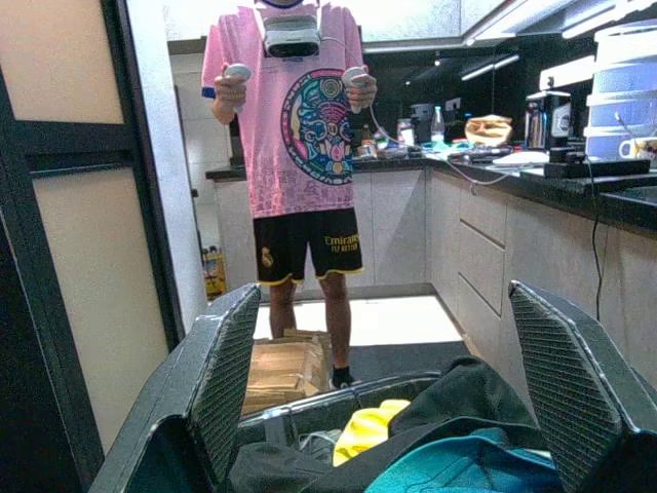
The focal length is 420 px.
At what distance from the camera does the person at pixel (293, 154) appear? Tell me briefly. The distance between the lens and the person at pixel (293, 154) is 1.254 meters.
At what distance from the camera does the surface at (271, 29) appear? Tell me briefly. The distance between the lens and the surface at (271, 29) is 1.166 meters.
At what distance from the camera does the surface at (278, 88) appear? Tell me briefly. The distance between the lens and the surface at (278, 88) is 1.237 meters.
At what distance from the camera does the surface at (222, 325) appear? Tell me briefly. The distance between the lens and the surface at (222, 325) is 0.087 meters.
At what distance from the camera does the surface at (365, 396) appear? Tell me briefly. The distance between the lens and the surface at (365, 396) is 0.409 meters.
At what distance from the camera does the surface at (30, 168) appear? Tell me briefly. The distance between the lens and the surface at (30, 168) is 0.706 meters.
